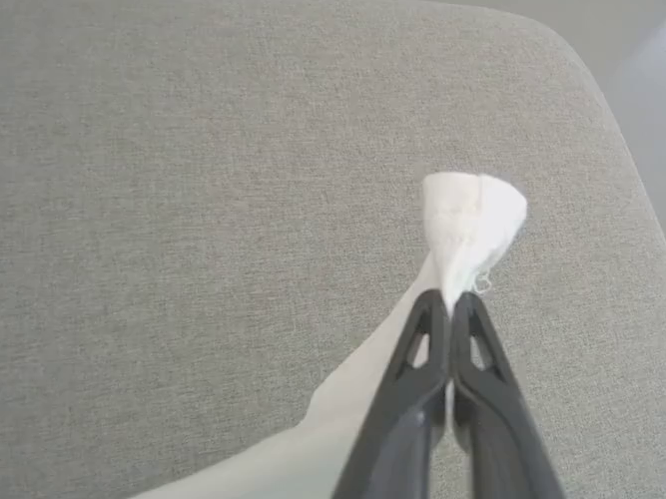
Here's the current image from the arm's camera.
- Estimate the camera's range to the point at 517,157. Tell me briefly.
- Maybe 0.347 metres.
- How far back from the lens is the point at 636,210? Tell me briefly.
- Depth: 0.334 metres.
- Compute the depth of the point at 366,125 in camera coordinates. Tell me briefly.
- Depth: 0.338 metres.
